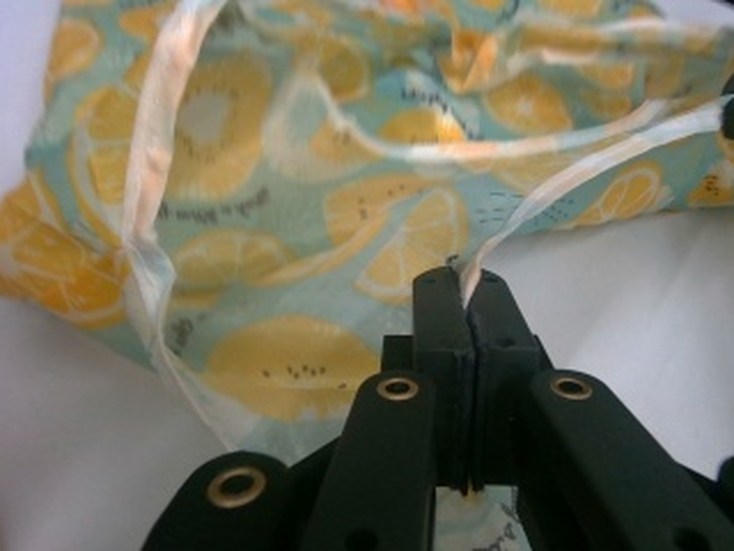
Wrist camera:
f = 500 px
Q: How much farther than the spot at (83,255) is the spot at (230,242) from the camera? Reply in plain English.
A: Estimated 4.4 centimeters.
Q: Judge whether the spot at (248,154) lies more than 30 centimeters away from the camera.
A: No.
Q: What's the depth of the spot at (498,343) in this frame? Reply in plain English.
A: I'd estimate 7.6 centimeters.
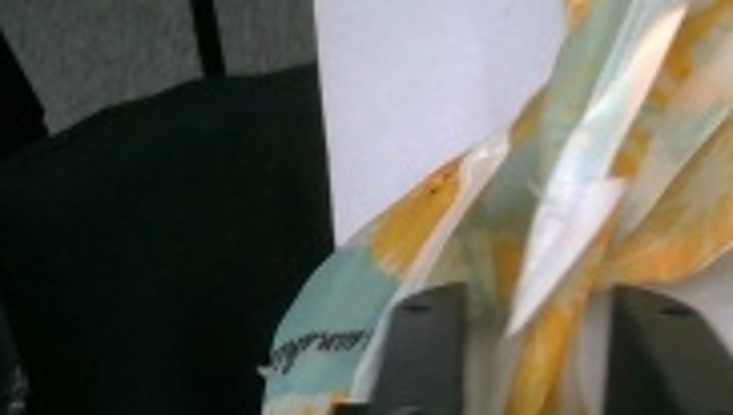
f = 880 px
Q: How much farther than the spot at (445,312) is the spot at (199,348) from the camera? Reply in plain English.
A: Estimated 14.7 centimeters.
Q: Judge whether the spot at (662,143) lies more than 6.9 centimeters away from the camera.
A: Yes.
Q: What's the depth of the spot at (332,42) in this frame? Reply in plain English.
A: I'd estimate 17.2 centimeters.
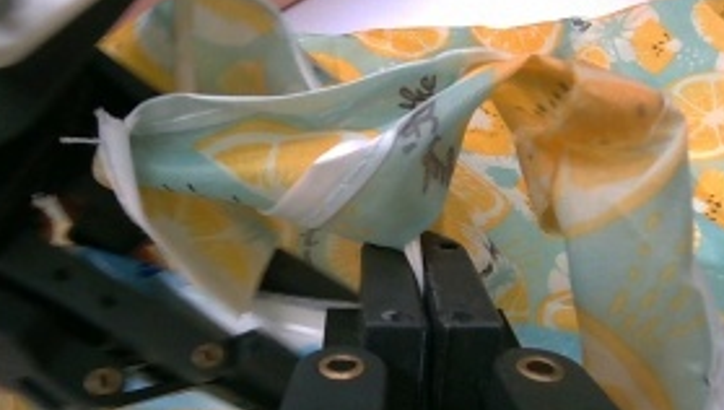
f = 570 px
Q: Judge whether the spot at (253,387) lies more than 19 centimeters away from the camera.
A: No.
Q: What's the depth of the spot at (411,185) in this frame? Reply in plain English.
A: I'd estimate 9.8 centimeters.
